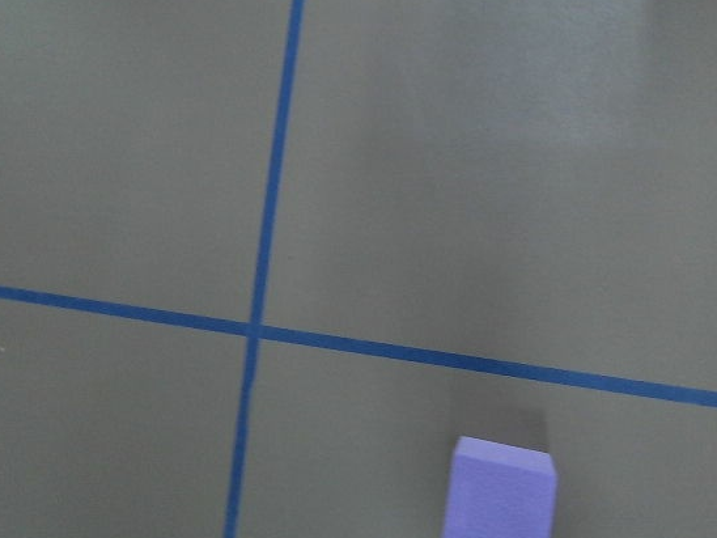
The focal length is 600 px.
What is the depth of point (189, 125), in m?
0.459
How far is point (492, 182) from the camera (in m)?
0.417
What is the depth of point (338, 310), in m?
0.428
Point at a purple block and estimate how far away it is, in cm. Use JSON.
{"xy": [503, 484], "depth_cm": 34.0}
